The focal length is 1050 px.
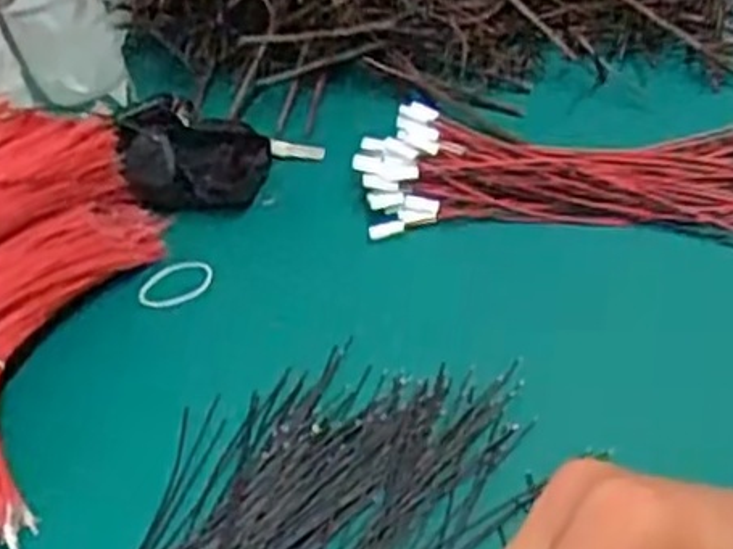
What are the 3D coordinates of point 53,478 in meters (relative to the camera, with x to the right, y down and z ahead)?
(-0.144, 0.097, 0.521)

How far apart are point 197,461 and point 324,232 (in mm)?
162

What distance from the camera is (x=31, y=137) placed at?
587 mm

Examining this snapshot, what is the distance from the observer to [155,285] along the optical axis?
61.0 cm

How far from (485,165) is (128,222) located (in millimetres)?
203

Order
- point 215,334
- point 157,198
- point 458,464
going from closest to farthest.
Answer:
point 458,464, point 215,334, point 157,198

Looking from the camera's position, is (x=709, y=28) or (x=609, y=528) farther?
(x=709, y=28)

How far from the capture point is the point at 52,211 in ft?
1.854

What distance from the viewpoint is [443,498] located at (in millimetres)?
472

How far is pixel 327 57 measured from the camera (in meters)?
0.691

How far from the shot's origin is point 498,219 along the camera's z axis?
60.3 centimetres

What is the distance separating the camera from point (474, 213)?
0.607m

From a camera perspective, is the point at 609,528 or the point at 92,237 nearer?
the point at 609,528

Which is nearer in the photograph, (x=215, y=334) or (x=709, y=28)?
(x=215, y=334)

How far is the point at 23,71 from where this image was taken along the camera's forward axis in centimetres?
67.4

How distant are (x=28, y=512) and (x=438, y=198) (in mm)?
267

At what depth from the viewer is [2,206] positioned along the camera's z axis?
21.54 inches

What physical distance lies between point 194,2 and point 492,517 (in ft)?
1.296

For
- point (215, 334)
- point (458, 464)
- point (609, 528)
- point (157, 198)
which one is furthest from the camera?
point (157, 198)

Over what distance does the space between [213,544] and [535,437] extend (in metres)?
0.152

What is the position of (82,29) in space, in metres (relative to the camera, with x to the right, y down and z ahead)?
(-0.168, -0.148, 0.679)

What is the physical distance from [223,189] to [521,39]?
0.222 metres

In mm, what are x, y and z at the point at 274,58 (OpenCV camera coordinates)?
(-56, -138, 694)
